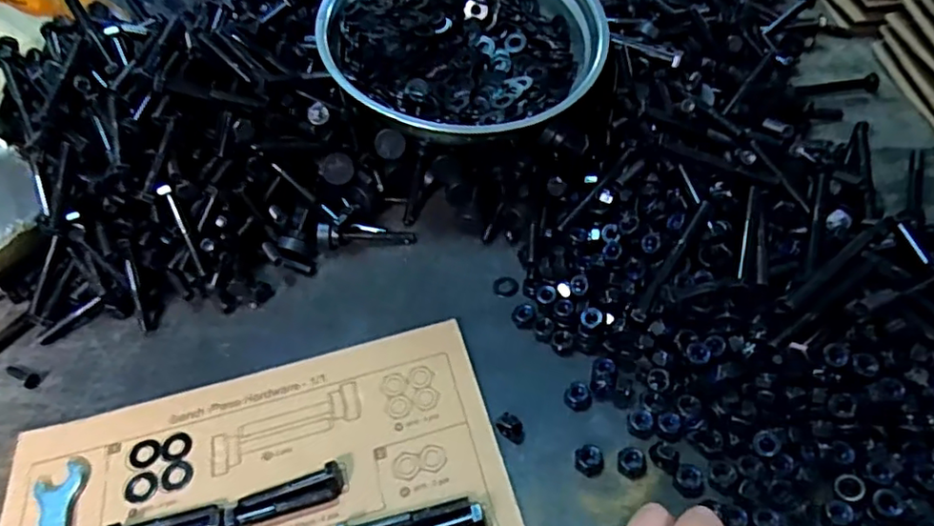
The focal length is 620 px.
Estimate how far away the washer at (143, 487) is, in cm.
38.9
